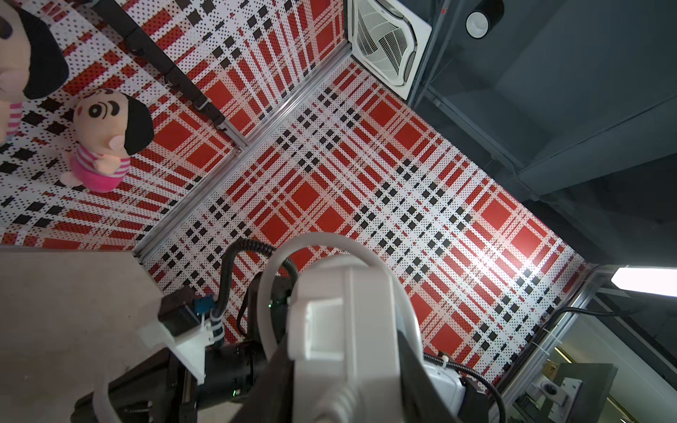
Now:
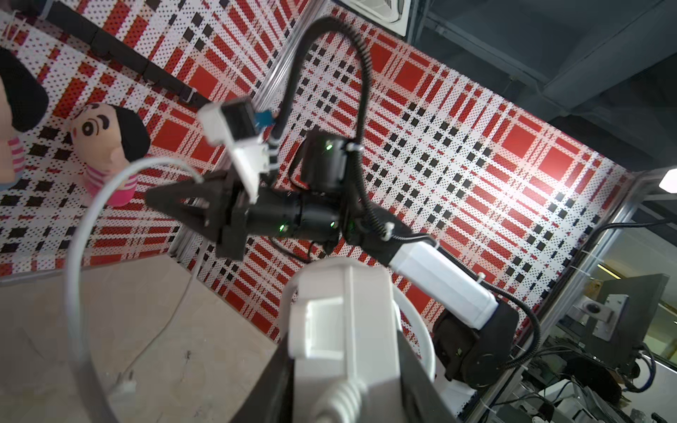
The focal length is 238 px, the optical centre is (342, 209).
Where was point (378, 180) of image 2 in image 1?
[365, 222]
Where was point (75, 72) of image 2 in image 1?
[99, 57]
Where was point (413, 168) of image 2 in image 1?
[399, 218]
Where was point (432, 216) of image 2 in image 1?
[410, 267]
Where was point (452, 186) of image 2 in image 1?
[432, 243]
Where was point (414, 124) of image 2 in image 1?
[406, 178]
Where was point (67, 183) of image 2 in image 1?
[49, 157]
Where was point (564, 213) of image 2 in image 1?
[530, 289]
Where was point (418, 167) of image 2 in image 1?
[404, 218]
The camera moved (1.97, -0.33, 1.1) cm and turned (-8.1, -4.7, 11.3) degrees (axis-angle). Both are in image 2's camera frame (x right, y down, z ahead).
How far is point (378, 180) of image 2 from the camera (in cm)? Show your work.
In image 1: (365, 222)
Lens distortion: small
Corrected for the turn = (365, 222) rotated by (8.1, 4.7, -11.3) degrees = (384, 182)
Parallax in x = 384 - 378 = 6 px, too small to triangulate
Depth: about 73.5 cm
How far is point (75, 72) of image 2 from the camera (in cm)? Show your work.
In image 1: (99, 57)
Lens distortion: small, but non-square pixels can throw off triangulation
Depth: about 39.1 cm
